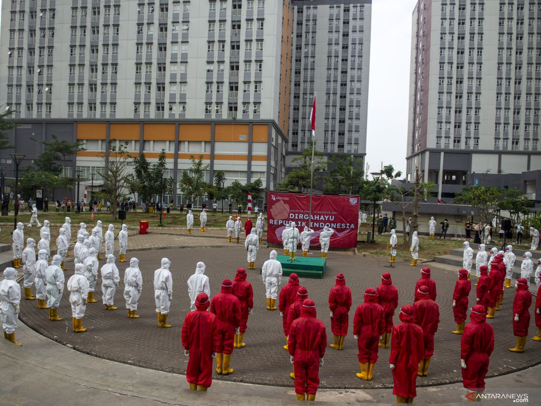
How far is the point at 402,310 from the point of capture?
250 inches

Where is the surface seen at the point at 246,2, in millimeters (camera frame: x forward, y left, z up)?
(53958, 3352, 27360)

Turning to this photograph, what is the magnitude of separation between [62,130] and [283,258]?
52.0 m

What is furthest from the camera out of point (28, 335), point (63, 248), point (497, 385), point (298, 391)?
point (63, 248)

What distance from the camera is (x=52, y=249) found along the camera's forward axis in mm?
19624

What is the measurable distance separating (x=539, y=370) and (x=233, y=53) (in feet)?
174

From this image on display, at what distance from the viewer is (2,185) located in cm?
3812

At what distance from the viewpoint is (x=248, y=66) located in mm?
54090

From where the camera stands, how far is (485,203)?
30.6 m

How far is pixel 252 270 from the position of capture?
1737cm

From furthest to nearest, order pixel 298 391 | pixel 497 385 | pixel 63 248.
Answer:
1. pixel 63 248
2. pixel 497 385
3. pixel 298 391

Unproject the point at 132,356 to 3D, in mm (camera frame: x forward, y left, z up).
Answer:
(7794, 2751, -3057)

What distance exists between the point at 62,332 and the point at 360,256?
1730 centimetres

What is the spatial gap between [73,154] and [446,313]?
187 ft

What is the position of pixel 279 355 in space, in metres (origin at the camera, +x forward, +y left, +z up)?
(8.23, -0.18, -3.17)

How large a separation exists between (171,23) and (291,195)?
41.7 meters

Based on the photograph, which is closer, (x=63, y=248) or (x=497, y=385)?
(x=497, y=385)

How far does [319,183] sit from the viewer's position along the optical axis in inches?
2945

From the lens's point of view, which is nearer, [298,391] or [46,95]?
[298,391]

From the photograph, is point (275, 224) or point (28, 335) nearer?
point (28, 335)

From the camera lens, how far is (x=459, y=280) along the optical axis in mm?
10438

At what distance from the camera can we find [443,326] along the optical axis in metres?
10.7

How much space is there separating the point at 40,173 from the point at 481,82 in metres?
62.9
